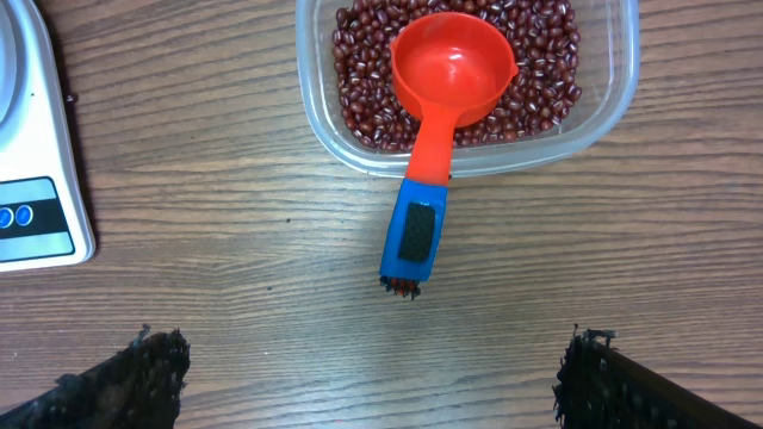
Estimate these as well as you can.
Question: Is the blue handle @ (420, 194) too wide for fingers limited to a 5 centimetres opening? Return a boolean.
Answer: False

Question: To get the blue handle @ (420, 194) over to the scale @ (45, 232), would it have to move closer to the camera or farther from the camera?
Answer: farther

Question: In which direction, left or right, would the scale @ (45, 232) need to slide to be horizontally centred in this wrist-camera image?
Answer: right

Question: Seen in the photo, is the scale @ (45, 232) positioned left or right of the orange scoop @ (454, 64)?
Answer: left

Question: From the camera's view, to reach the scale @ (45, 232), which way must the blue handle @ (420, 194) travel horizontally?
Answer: left

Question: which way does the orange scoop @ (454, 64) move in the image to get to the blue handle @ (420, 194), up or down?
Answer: down

